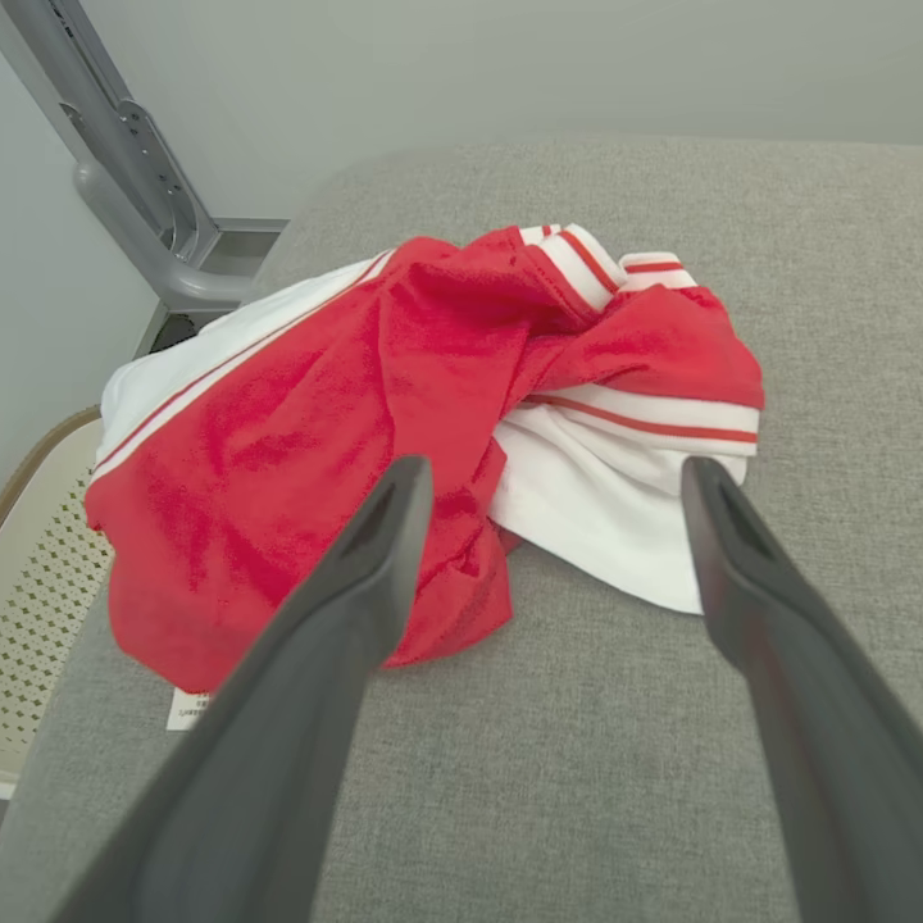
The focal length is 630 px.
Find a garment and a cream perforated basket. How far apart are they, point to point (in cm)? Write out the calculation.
Garment: at (517, 357), depth ≈ 21.9 cm
Cream perforated basket: at (21, 591), depth ≈ 50.5 cm
Difference across the image ≈ 44.7 cm
Depth difference = 50.5 - 21.9 = 28.6 cm
Distance = sqrt(difference across the image^2 + depth difference^2) = sqrt(44.7^2 + 28.6^2) = 53.1 cm
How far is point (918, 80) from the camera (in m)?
0.57
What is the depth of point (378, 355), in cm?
22.8
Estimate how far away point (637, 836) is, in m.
0.18
